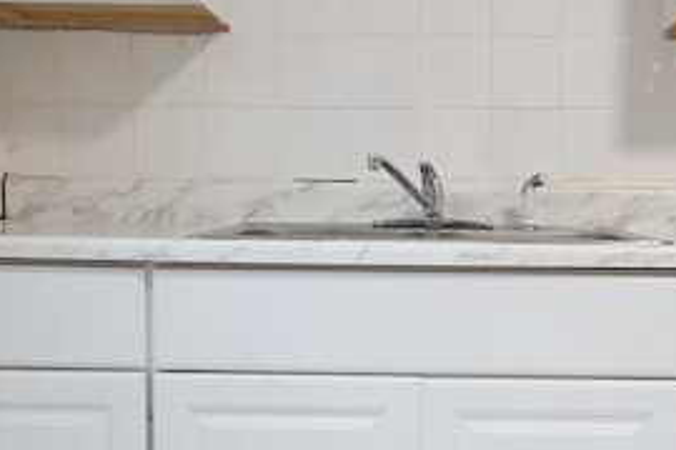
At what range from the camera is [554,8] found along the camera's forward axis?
211 centimetres

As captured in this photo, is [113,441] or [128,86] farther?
[128,86]

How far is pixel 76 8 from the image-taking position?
2086mm

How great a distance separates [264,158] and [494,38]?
1.77 ft

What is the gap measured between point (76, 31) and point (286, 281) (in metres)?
0.89

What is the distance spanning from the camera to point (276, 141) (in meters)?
2.19

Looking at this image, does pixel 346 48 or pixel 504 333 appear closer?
pixel 504 333

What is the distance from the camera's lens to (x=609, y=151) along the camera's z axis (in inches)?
82.9

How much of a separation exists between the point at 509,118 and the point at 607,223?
0.30 metres

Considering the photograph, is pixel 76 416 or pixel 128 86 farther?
pixel 128 86

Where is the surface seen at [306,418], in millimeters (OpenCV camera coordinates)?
(-47, 304, 1612)

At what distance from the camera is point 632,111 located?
6.88 feet

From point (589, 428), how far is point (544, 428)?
71mm

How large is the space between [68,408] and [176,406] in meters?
0.17

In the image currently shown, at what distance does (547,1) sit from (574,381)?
895mm

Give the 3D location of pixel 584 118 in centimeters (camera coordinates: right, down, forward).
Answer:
(51, -22, 211)

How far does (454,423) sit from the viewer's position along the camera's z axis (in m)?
1.59

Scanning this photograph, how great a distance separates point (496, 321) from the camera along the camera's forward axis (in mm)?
1575

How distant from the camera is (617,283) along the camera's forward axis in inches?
61.1

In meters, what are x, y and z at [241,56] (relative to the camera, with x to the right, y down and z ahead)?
(-0.19, -0.35, 2.19)

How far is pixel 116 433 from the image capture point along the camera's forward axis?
165 centimetres
